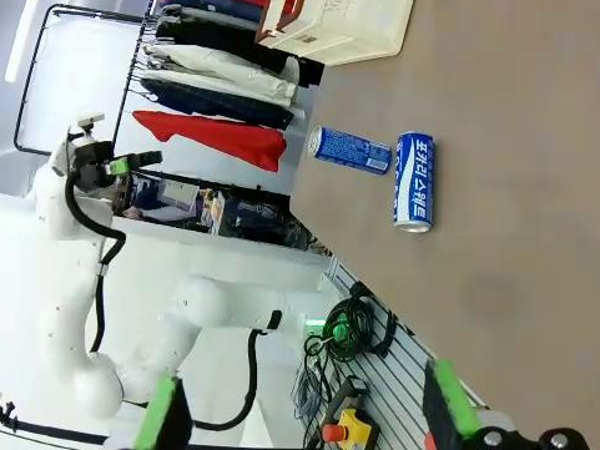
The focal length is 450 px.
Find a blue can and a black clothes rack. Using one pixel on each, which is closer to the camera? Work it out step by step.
Blue can: at (417, 146), depth ≈ 59.5 cm
Black clothes rack: at (253, 193), depth ≈ 317.6 cm
Depths: 59.5 < 317.6
Closer to the camera: blue can
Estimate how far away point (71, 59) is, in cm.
235.4
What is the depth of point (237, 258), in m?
2.185
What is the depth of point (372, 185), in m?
0.786
